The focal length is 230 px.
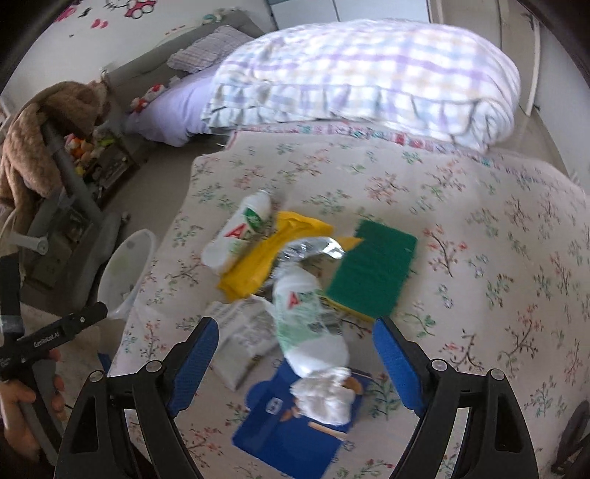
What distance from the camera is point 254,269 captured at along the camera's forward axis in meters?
0.210

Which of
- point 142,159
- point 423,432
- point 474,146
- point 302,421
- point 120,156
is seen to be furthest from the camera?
point 142,159

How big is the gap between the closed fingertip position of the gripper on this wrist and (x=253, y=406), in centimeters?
7.5

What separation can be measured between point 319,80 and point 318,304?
339 millimetres

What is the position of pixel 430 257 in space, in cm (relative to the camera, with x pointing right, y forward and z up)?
(13.7, 20.3, 0.2)

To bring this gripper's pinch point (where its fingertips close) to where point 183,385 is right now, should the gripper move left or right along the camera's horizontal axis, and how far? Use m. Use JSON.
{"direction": "left", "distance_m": 0.042}

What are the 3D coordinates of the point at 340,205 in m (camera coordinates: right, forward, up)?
(0.051, 0.261, 0.063)

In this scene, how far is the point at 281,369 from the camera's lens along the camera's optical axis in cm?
15.3

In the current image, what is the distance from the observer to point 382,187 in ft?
0.852

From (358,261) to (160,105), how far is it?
119.0 centimetres

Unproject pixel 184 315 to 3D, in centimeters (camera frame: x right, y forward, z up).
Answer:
(-13.2, 23.9, -6.7)

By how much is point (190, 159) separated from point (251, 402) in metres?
1.283

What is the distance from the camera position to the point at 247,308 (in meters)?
0.199

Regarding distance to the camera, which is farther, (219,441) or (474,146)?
(474,146)

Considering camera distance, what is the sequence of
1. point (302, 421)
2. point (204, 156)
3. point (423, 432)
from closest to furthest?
point (423, 432) → point (302, 421) → point (204, 156)

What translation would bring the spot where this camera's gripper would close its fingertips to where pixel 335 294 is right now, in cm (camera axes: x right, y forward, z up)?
(3.1, 5.5, 0.7)

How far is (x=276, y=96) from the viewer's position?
334mm

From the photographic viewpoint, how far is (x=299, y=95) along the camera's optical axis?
1.026 ft

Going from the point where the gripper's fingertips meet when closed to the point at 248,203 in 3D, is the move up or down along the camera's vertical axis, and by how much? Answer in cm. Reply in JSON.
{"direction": "up", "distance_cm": 10.0}

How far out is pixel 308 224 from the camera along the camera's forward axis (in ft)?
0.761

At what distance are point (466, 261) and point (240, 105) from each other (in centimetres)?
49.5

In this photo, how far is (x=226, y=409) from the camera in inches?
6.97

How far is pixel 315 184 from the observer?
11.28 inches

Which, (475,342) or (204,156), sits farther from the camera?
(204,156)

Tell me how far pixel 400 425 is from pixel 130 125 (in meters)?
1.803

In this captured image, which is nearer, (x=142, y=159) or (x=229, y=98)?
(x=229, y=98)

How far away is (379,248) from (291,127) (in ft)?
0.971
